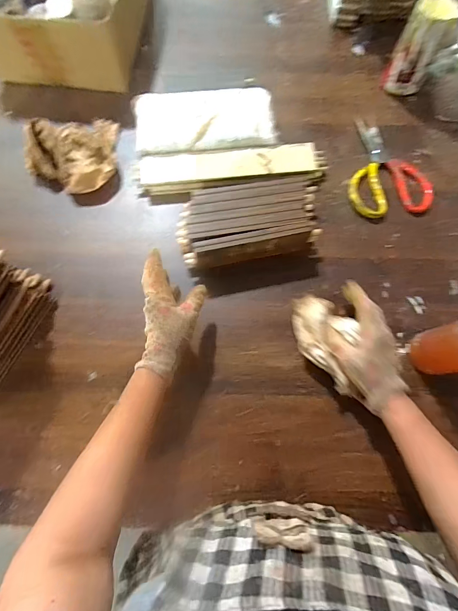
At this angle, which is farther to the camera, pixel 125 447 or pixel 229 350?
pixel 229 350

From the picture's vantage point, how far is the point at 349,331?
447 millimetres

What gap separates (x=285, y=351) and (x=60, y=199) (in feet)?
1.460

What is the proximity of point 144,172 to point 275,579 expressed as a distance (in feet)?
1.751

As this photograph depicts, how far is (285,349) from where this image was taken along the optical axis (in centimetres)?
49.4

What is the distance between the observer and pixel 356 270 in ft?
1.738

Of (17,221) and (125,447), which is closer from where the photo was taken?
(125,447)

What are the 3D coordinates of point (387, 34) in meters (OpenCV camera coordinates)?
(0.316, -0.542, 0.664)

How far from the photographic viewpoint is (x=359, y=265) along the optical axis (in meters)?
0.533

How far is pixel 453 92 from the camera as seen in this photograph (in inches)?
22.39

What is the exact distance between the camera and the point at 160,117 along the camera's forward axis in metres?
0.539

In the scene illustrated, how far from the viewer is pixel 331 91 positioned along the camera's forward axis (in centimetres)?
62.6

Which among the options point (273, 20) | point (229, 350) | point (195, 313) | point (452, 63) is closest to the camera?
point (195, 313)

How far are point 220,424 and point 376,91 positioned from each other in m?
0.660

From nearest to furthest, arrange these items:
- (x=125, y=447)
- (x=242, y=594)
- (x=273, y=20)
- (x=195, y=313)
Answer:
(x=242, y=594), (x=125, y=447), (x=195, y=313), (x=273, y=20)

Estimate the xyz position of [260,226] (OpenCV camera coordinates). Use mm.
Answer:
(46, -114, 481)

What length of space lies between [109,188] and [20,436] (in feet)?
1.318

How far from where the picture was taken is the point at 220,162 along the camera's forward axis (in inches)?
21.45

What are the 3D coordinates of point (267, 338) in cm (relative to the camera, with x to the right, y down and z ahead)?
(5.9, 4.9, 50.1)

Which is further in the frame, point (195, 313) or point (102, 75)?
point (102, 75)

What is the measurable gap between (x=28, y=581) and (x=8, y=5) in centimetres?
73.4

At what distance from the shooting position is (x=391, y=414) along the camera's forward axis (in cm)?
39.6

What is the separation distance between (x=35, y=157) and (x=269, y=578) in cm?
60.9
